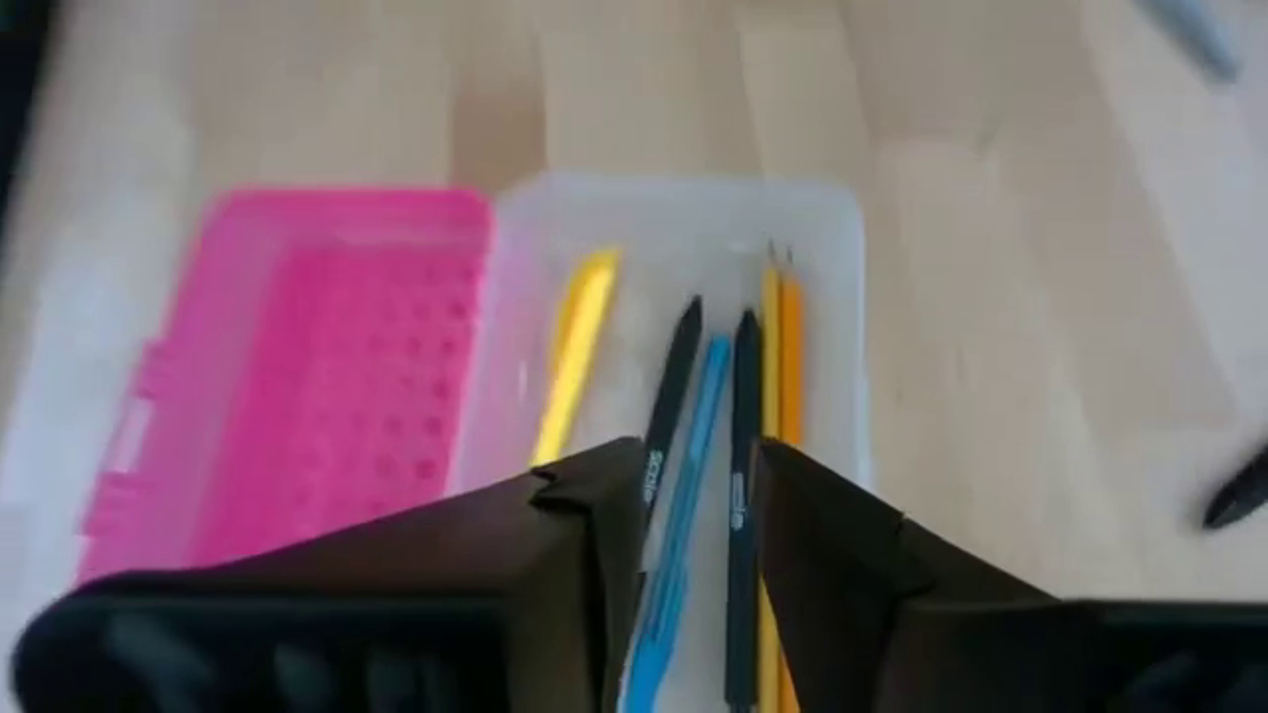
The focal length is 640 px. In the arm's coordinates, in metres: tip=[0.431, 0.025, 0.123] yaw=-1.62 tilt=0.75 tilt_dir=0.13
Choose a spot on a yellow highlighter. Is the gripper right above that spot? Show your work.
Yellow highlighter: at (587, 300)
Going straight down, the gripper lands at: (729, 547)
Error right in the picture ≈ -0.049 m
Error up in the picture ≈ 0.092 m
Picture right, in the arm's axes = (cos(yaw), sin(yaw)) = (cos(-1.62), sin(-1.62)) = (-0.049, -0.999)
Picture up, in the arm's axes = (-sin(yaw), cos(yaw)) = (0.999, -0.049)
Move = error right × picture right + error up × picture up = -0.049 × (-0.049, -0.999) + 0.092 × (0.999, -0.049) = (0.094, 0.044) m
Target = tip + move = (0.431, 0.025) + (0.094, 0.044) = (0.525, 0.069) m
Distance to move = √(0.094² + 0.044²) = 0.104 m
Lined up (within 0.02 m)? 0.104 ≥ 0.02, so no
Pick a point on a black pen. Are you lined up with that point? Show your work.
Black pen: at (745, 407)
Going straight down, the gripper lands at: (729, 547)
Error right in the picture ≈ 0.009 m
Error up in the picture ≈ 0.047 m
Picture right, in the arm's axes = (cos(yaw), sin(yaw)) = (cos(-1.62), sin(-1.62)) = (-0.049, -0.999)
Picture up, in the arm's axes = (-sin(yaw), cos(yaw)) = (0.999, -0.049)
Move = error right × picture right + error up × picture up = 0.009 × (-0.049, -0.999) + 0.047 × (0.999, -0.049) = (0.047, -0.011) m
Target = tip + move = (0.431, 0.025) + (0.047, -0.011) = (0.478, 0.014) m
Distance to move = √(0.047² + (-0.011)²) = 0.048 m
Lined up (within 0.02 m)? 0.048 ≥ 0.02, so no
